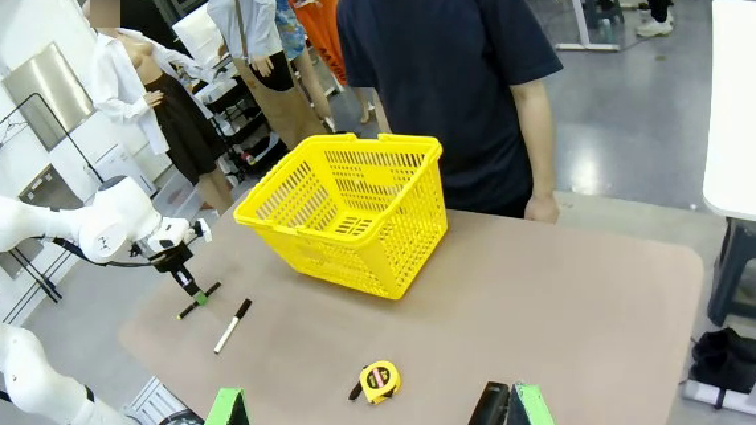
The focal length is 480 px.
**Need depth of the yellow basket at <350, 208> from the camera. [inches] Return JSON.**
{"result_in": 41.7}

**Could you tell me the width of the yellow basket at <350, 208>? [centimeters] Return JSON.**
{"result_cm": 39.0}

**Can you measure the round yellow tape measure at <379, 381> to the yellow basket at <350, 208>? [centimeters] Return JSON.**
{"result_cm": 46.2}

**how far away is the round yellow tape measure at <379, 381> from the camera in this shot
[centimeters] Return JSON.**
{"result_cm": 70.4}

